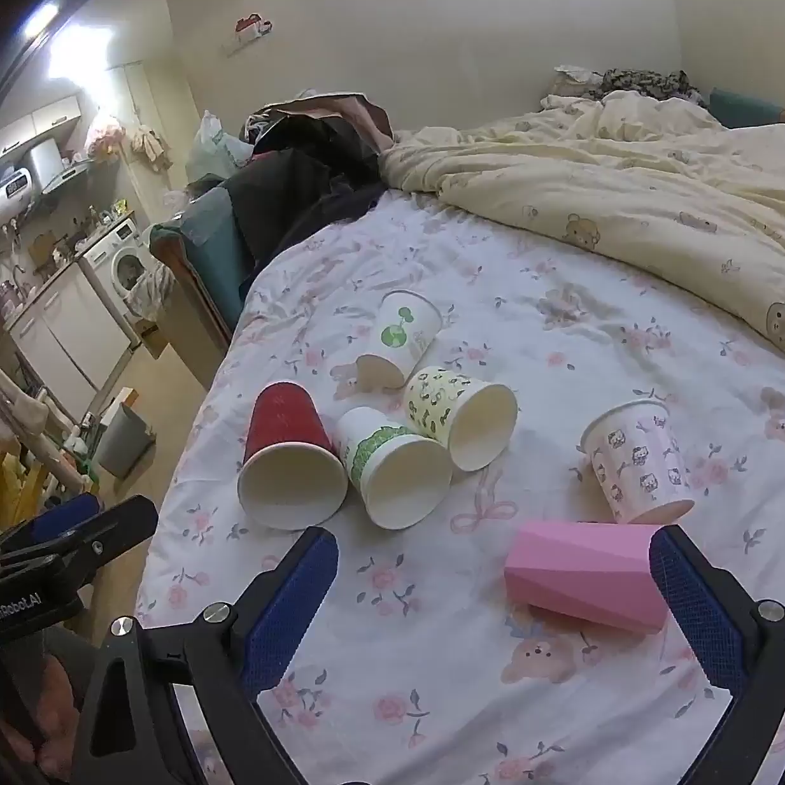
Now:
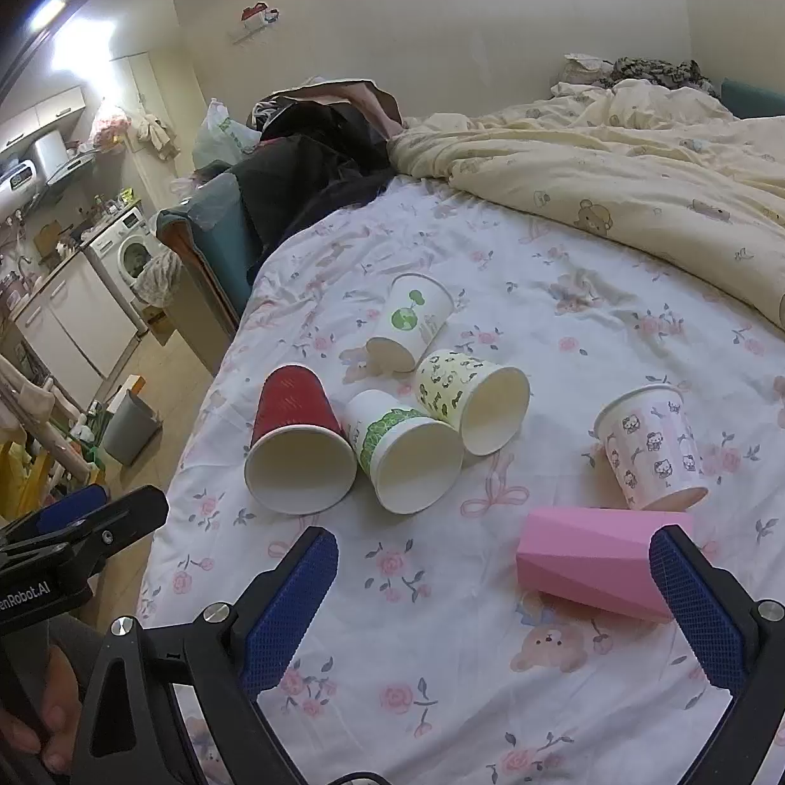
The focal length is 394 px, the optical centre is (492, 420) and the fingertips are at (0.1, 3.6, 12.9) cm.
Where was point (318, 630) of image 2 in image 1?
[311, 643]
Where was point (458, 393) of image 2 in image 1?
[446, 411]
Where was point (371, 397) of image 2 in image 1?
[361, 414]
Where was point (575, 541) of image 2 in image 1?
[561, 556]
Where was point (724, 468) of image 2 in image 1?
[711, 480]
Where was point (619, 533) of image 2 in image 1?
[607, 547]
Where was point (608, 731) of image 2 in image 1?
[602, 739]
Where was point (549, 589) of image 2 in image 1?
[538, 602]
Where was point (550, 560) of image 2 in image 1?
[539, 574]
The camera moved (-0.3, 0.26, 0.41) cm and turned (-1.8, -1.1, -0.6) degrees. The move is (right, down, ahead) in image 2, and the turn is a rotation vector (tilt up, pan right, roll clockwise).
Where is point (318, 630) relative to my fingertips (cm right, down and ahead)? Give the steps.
Same point in image 1: (311, 643)
Lens distortion: too large to triangulate
Depth by eye ≈ 22.3 cm
Right of the camera ≈ -12.0 cm
Down from the camera ≈ 14.5 cm
From the fingertips = (right, down, depth) - fingertips = (-12.0, 14.5, 22.3) - (0.1, 3.6, 12.9) = (-12.1, 10.9, 9.4) cm
Between the fingers? no
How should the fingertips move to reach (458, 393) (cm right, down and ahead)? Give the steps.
Same point in image 1: (446, 411)
Lens distortion: small
With the camera's turn undone = (446, 411) rotated by (1.8, 1.1, 0.6) degrees = (454, 398)
Disparity in y = 398 - 393 = 5 px, too small to triangulate
Depth by eye ≈ 26.5 cm
Right of the camera = (x - centre x) × depth / focal length = (458 - 492) × 26.5 / 394 = -2.3 cm
Down from the camera = (y - centre y) × depth / focal length = (393 - 420) × 26.5 / 394 = -1.8 cm
From the fingertips = (right, down, depth) - fingertips = (-2.3, -1.8, 26.5) - (0.1, 3.6, 12.9) = (-2.4, -5.4, 13.6) cm
Between the fingers? no
